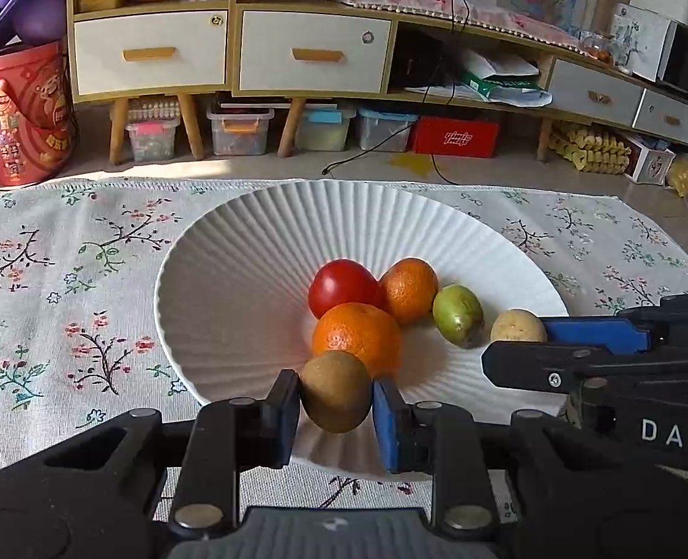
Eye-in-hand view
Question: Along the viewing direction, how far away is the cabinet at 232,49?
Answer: about 90.0cm

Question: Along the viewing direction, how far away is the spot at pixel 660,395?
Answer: about 8.9cm

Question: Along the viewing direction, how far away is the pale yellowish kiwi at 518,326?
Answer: about 16.9cm

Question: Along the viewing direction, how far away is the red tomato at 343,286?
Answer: about 21.9cm

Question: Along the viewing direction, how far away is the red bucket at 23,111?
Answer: about 81.1cm

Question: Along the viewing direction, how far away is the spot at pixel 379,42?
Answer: about 98.1cm

